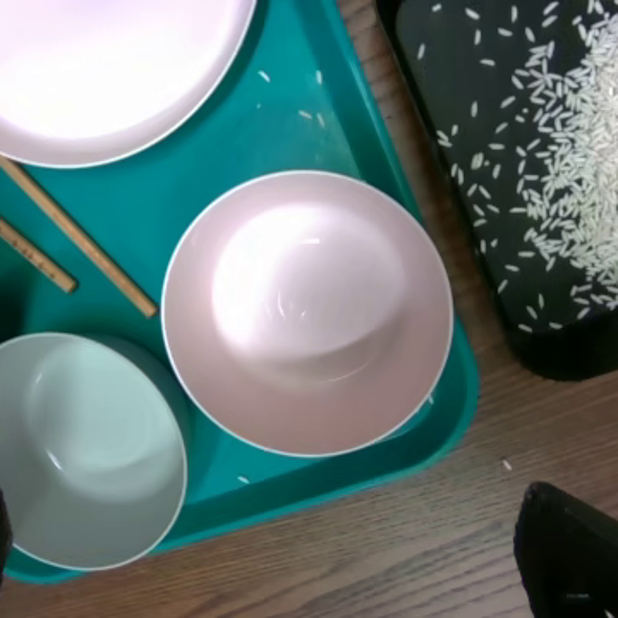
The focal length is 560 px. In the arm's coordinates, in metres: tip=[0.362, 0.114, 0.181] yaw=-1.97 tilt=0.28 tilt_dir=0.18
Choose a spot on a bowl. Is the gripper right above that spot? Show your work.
Bowl: at (308, 320)
Spot straight below the gripper: (320, 306)
Error right in the picture ≈ -0.006 m
Error up in the picture ≈ -0.007 m
Picture right, in the arm's axes = (cos(yaw), sin(yaw)) = (cos(-1.97), sin(-1.97)) = (-0.389, -0.921)
Picture up, in the arm's axes = (-sin(yaw), cos(yaw)) = (0.921, -0.389)
Move = error right × picture right + error up × picture up = -0.006 × (-0.389, -0.921) + (-0.007) × (0.921, -0.389) = (-0.004, 0.008) m
Target = tip + move = (0.362, 0.114) + (-0.004, 0.008) = (0.358, 0.122) m
Length of the move = √((-0.004)² + 0.008²) = 0.009 m
Lined up (within 0.02 m)? 0.009 < 0.02, so yes
